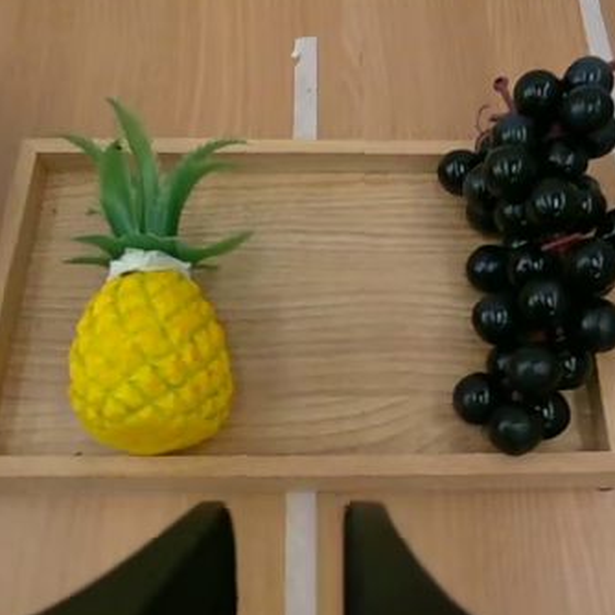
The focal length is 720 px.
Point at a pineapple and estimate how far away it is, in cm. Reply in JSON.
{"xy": [150, 358], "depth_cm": 24.3}
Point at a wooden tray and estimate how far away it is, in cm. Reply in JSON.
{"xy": [347, 299], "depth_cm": 31.9}
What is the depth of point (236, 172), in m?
0.343
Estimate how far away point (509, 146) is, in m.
0.277
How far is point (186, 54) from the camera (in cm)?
38.8
